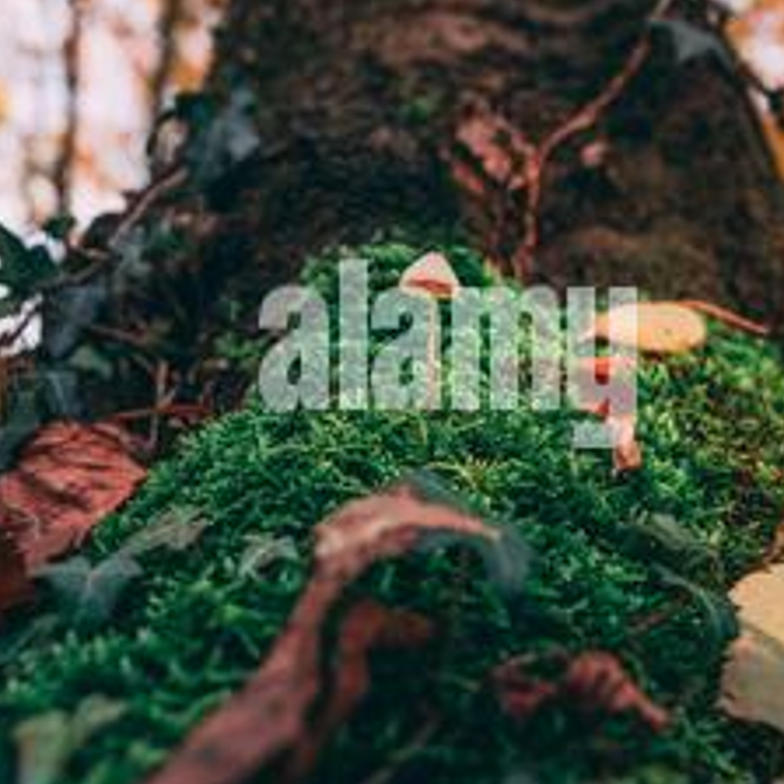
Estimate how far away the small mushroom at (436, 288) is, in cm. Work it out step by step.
Edge pixels: (404, 269), (438, 398)
Actual size ≈ 3.4 cm
Size in pixels = sqrt((438 - 404)^2 + (398 - 269)^2) = 133 px
Focal length ≈ 1350 px
Distance from the camera = focal length * actual size / size in pixels = 1350 * 3.4 / 133 = 34.5 cm
